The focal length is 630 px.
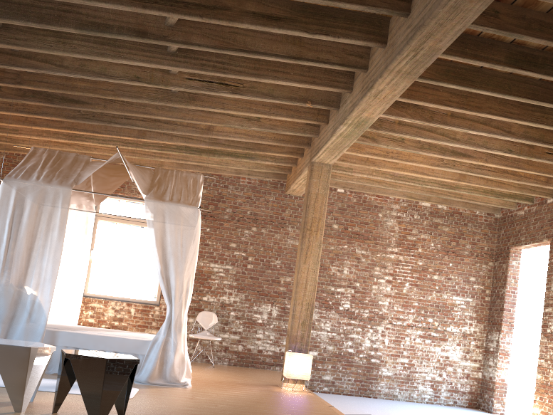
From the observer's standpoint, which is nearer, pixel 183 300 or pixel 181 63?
pixel 181 63

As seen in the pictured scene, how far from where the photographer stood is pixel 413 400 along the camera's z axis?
1106cm

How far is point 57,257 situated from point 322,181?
11.8 feet

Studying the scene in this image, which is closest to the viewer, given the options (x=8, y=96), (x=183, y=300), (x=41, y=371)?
(x=41, y=371)

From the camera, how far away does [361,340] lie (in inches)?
438

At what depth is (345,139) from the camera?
756 cm

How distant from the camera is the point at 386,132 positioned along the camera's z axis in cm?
797

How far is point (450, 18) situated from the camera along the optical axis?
4487 millimetres

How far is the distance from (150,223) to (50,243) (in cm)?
112

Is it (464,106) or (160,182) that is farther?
(160,182)

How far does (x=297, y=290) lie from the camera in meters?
8.46

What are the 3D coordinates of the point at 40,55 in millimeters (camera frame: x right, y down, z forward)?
(-2461, -1562, 6944)

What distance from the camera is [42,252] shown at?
23.7 ft

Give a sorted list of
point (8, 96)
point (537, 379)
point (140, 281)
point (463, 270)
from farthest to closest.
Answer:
point (463, 270) → point (140, 281) → point (537, 379) → point (8, 96)

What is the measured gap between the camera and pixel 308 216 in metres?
8.64

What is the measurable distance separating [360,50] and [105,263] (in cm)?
643

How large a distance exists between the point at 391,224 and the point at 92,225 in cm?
531

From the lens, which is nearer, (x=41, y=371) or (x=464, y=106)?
(x=41, y=371)

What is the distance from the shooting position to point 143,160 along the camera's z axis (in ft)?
36.2

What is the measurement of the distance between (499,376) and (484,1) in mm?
8289

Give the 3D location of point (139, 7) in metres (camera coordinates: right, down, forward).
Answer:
(-1.10, -1.59, 5.34)

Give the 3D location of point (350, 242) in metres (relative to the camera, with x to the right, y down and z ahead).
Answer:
(1.34, 0.63, 11.36)

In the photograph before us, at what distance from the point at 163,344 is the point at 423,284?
229 inches
